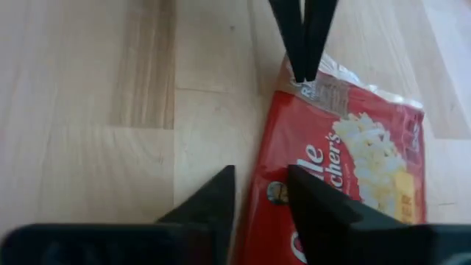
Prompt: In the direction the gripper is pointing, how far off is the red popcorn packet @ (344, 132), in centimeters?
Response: Roughly 2.0 centimeters.

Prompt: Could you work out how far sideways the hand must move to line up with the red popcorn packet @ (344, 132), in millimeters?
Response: Right: 44 millimeters.

